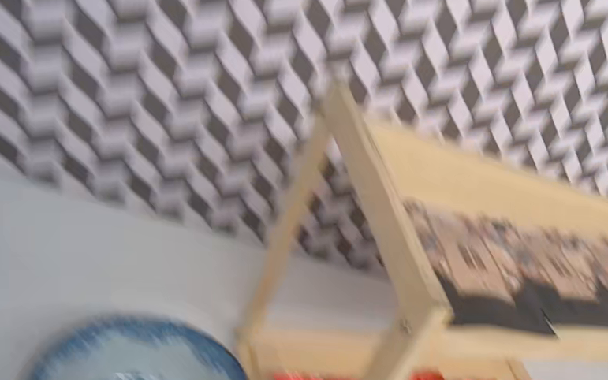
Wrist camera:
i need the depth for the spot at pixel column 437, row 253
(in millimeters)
around 251 mm
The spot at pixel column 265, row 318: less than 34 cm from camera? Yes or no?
no
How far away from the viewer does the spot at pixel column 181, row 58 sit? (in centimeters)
around 52.0 cm
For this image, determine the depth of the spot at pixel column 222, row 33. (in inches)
around 20.0 in
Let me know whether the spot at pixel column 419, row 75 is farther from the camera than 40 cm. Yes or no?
yes
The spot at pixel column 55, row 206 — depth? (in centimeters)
around 53.0 cm
